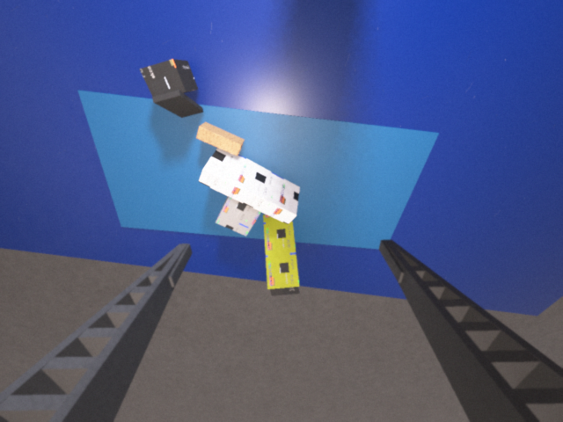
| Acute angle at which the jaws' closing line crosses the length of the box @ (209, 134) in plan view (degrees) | 26 |
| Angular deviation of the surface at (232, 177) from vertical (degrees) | 16 |
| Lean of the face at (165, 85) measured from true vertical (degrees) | 90 |
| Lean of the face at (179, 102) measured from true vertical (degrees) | 25 |
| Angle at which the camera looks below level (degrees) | 58 |
